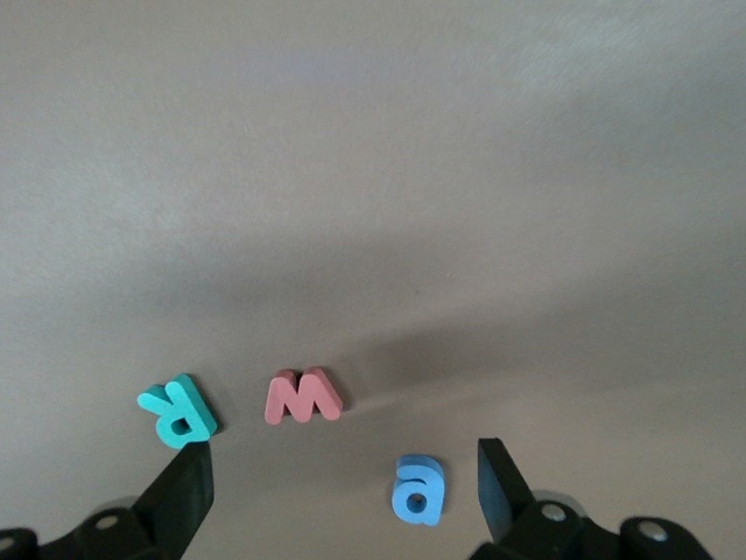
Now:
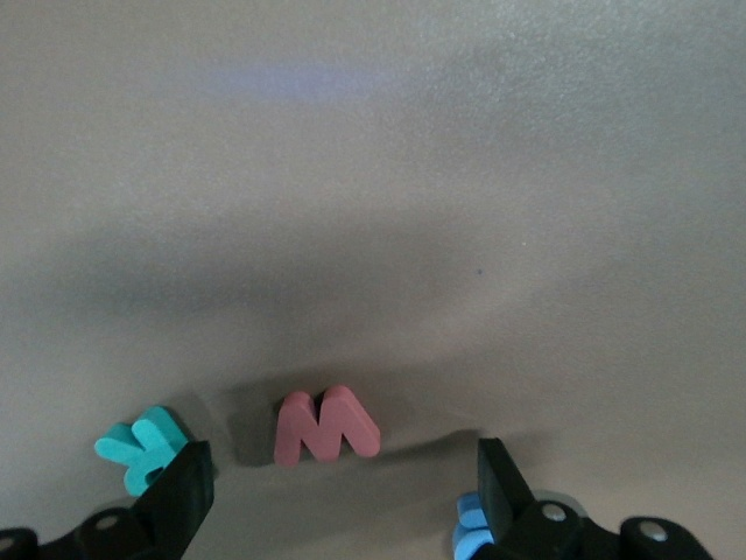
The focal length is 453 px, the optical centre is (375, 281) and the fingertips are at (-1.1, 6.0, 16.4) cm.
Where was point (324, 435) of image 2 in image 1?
[301, 402]
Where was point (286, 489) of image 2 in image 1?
[272, 442]
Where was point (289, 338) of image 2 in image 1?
[282, 330]
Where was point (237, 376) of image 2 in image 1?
[242, 354]
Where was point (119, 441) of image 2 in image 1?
[155, 396]
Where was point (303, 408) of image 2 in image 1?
[287, 381]
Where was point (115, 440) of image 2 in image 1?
[152, 395]
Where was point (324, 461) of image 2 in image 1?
[301, 421]
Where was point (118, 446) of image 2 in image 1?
[153, 400]
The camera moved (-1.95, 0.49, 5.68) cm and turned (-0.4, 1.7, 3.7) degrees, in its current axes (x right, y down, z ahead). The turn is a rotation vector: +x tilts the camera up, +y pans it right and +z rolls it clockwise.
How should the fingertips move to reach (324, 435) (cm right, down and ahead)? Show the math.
Same point in image 1: (301, 402)
Lens distortion: small
Corrected for the turn = (301, 402) rotated by (0.4, -1.7, -3.7) degrees = (295, 404)
Disparity in y = 404 - 435 = -31 px
Pixels from centre = 404 - 281 = 123 px
Depth = (focal length * move down - pixels from centre * move ahead) / disparity = (453 * 0.49 - 123 * 5.68) / (-31) = (221.97 - 698.64) / (-31) = -476.67 / (-31) = 15.4 cm
Right of the camera = (x - centre x) * depth / focal length = (324 - 375) * 15.4 / 453 = -1.7 cm
Down from the camera = (y - centre y) * depth / focal length = (435 - 281) * 15.4 / 453 = 5.2 cm
From the fingertips = (right, down, depth) - fingertips = (-1.7, 5.2, 15.4) - (-1.1, 6.0, 16.4) = (-0.6, -0.8, -1.0) cm
Would the fingertips close on that exact spot? yes
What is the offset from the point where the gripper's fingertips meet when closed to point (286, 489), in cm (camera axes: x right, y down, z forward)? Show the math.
Same point in image 1: (272, 442)
Lens distortion: small
Corrected for the turn = (272, 442) rotated by (0.4, -1.7, -3.7) degrees = (269, 446)
Disparity in y = 446 - 489 = -43 px
Pixels from centre = 446 - 281 = 165 px
Depth = (focal length * move down - pixels from centre * move ahead) / disparity = (453 * 0.49 - 165 * 5.68) / (-43) = (221.97 - 937.2) / (-43) = -715.23 / (-43) = 16.6 cm
Right of the camera = (x - centre x) * depth / focal length = (286 - 375) * 16.6 / 453 = -3.3 cm
Down from the camera = (y - centre y) * depth / focal length = (489 - 281) * 16.6 / 453 = 7.6 cm
From the fingertips = (right, down, depth) - fingertips = (-3.3, 7.6, 16.6) - (-1.1, 6.0, 16.4) = (-2.2, 1.6, 0.2) cm
Would the fingertips close on that exact spot? maybe
